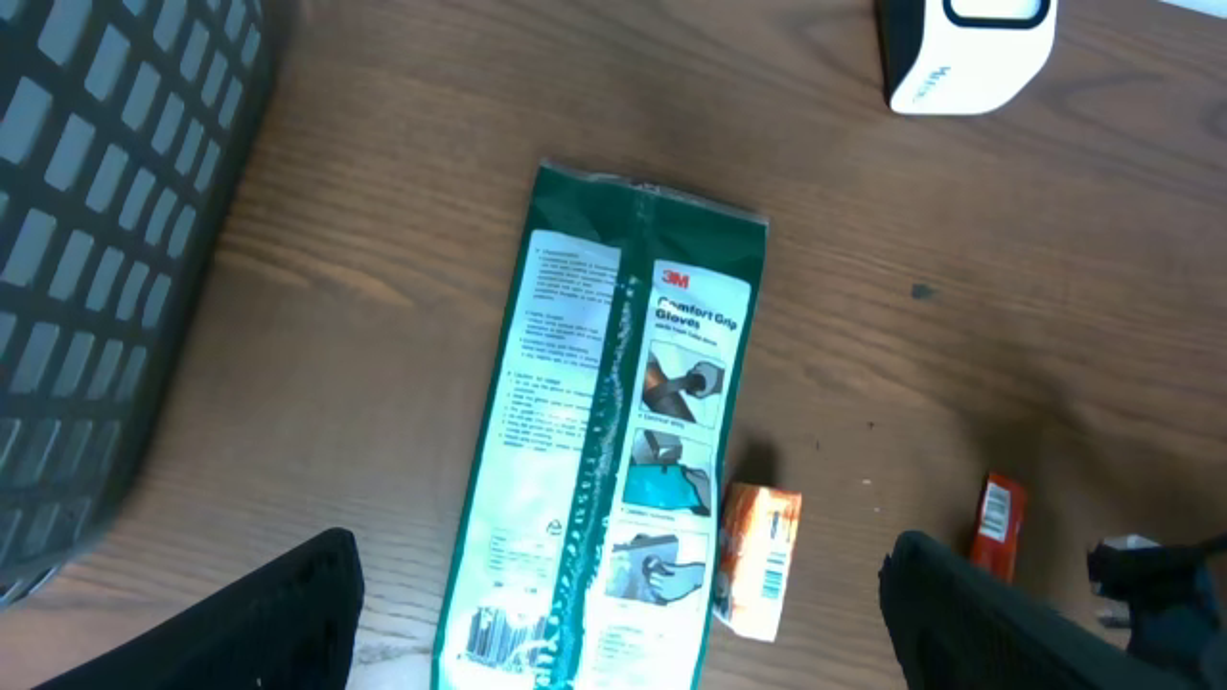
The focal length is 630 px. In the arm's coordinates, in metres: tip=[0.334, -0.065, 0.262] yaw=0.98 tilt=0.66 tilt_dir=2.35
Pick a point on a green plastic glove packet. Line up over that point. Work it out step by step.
Green plastic glove packet: pixel (578, 600)
Spot straight below the gripper: (546, 494)
Offset right in the picture ≈ 0.017 m
Offset up in the picture ≈ -0.052 m
Picture right, in the arm's axes = (cos(yaw), sin(yaw)) = (cos(0.98), sin(0.98)) = (0.557, 0.830)
Picture up, in the arm's axes = (-sin(yaw), cos(yaw)) = (-0.830, 0.557)
Move = offset right · picture right + offset up · picture up = 0.017 · (0.557, 0.830) + (-0.052) · (-0.830, 0.557) = (0.053, -0.015) m
New position = tip + move = (0.334, -0.065) + (0.053, -0.015) = (0.387, -0.080) m
Length of the move = √(0.053² + (-0.015)²) = 0.055 m
Lined up before moving (within 0.02 m)? 0.055 ≥ 0.02, so no
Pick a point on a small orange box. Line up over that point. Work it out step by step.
Small orange box: pixel (760, 508)
Spot straight below the gripper: (546, 494)
Offset right in the picture ≈ 0.110 m
Offset up in the picture ≈ -0.007 m
Picture right, in the arm's axes = (cos(yaw), sin(yaw)) = (cos(0.98), sin(0.98)) = (0.557, 0.830)
Picture up, in the arm's axes = (-sin(yaw), cos(yaw)) = (-0.830, 0.557)
Move = offset right · picture right + offset up · picture up = 0.110 · (0.557, 0.830) + (-0.007) · (-0.830, 0.557) = (0.067, 0.087) m
New position = tip + move = (0.334, -0.065) + (0.067, 0.087) = (0.401, 0.022) m
Length of the move = √(0.067² + 0.087²) = 0.110 m
Lined up before moving (within 0.02 m)? 0.110 ≥ 0.02, so no
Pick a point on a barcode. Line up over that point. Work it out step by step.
Barcode: pixel (994, 520)
Spot straight below the gripper: (546, 494)
Offset right in the picture ≈ 0.280 m
Offset up in the picture ≈ -0.018 m
Picture right, in the arm's axes = (cos(yaw), sin(yaw)) = (cos(0.98), sin(0.98)) = (0.557, 0.830)
Picture up, in the arm's axes = (-sin(yaw), cos(yaw)) = (-0.830, 0.557)
Move = offset right · picture right + offset up · picture up = 0.280 · (0.557, 0.830) + (-0.018) · (-0.830, 0.557) = (0.171, 0.222) m
New position = tip + move = (0.334, -0.065) + (0.171, 0.222) = (0.505, 0.157) m
Length of the move = √(0.171² + 0.222²) = 0.280 m
Lined up before moving (within 0.02 m)? 0.280 ≥ 0.02, so no
